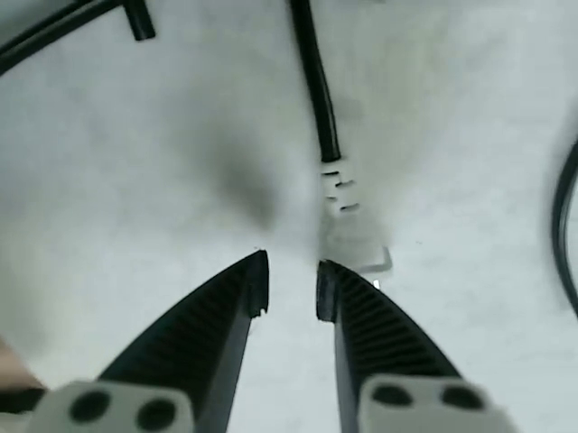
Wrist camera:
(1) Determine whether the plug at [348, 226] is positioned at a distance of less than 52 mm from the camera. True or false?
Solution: false
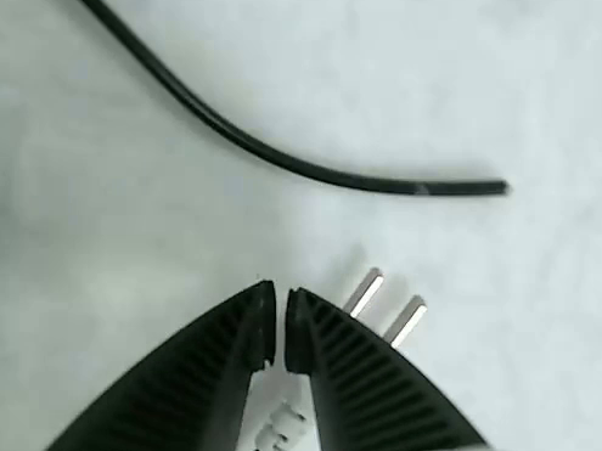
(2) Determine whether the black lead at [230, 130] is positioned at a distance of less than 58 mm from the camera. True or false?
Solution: false
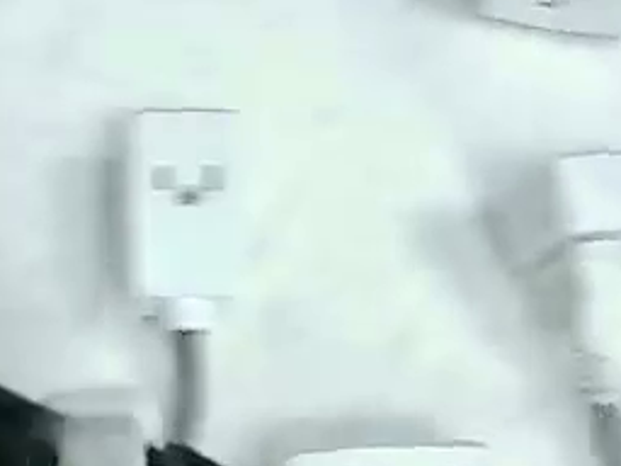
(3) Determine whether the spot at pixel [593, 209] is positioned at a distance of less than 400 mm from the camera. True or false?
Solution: true
